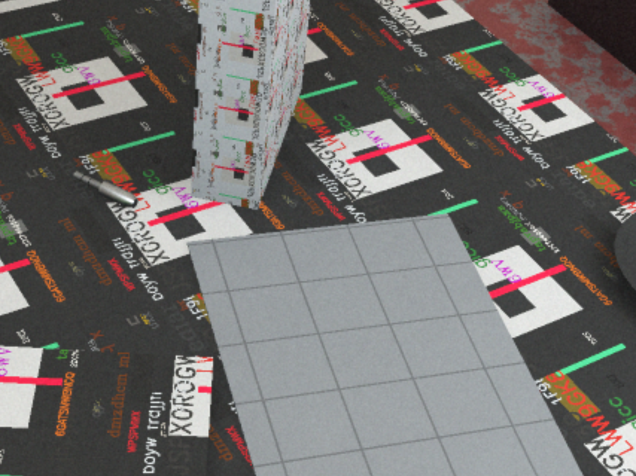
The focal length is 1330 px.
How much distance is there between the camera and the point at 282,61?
1.093m

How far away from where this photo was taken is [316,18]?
4.468ft

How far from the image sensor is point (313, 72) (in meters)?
1.289

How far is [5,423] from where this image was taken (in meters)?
0.915

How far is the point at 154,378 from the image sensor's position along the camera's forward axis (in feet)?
3.143

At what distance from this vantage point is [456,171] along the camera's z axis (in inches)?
46.97

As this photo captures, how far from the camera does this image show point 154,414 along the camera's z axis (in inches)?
36.73
